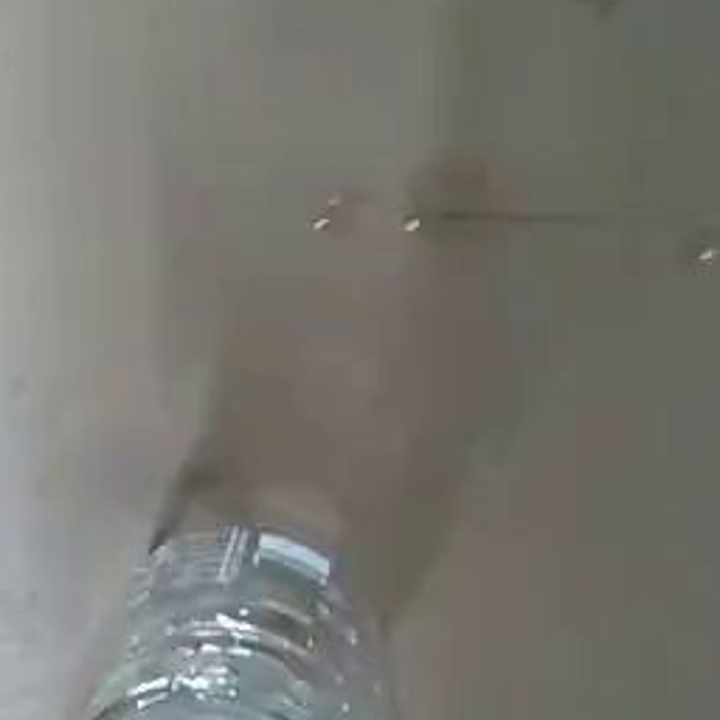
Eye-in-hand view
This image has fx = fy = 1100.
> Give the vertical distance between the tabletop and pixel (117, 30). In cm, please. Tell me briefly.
Measured up from the tabletop, pixel (117, 30) is at 0.0 cm.
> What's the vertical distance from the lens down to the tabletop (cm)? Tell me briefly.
The camera is 22.2 cm above the tabletop.
